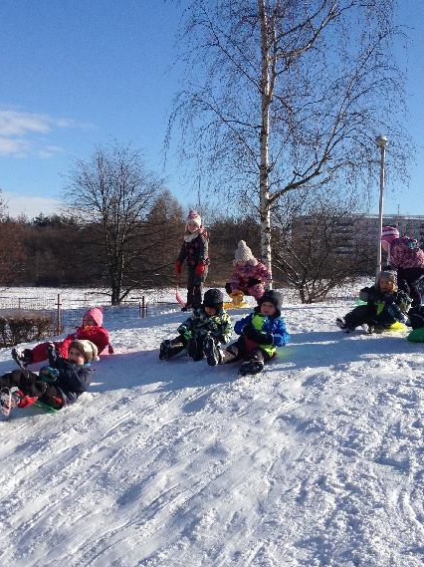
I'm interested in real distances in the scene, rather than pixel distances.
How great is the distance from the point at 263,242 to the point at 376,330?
4156mm

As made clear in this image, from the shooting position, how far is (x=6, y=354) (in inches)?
314

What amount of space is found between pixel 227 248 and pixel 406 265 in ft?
66.4

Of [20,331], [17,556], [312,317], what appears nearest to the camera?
[17,556]

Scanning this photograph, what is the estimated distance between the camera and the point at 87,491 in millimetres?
4151

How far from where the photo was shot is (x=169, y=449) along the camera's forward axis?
4.61 m

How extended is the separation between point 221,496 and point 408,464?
1.41 m

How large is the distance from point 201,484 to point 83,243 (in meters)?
26.2

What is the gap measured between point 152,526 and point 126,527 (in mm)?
174

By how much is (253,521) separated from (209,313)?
346 cm

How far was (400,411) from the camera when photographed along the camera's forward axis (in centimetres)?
497

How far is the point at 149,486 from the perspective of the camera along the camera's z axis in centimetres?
411

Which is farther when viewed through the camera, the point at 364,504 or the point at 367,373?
the point at 367,373

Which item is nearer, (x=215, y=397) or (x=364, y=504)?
(x=364, y=504)

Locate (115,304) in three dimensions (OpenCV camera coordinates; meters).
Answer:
(-4.27, 0.93, 24.70)

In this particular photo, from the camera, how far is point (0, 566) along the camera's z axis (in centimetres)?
346

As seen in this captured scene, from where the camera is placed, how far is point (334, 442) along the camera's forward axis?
4.47 meters

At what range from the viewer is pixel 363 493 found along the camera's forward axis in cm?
377

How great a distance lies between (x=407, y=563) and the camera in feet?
10.2

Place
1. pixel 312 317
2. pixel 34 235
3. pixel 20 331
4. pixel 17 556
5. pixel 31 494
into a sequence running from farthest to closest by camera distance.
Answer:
pixel 34 235 > pixel 20 331 > pixel 312 317 > pixel 31 494 > pixel 17 556

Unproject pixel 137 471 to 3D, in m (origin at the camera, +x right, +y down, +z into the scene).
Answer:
(-0.57, 1.46, 4.34)

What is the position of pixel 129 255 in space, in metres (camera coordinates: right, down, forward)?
(-4.19, -1.43, 28.28)
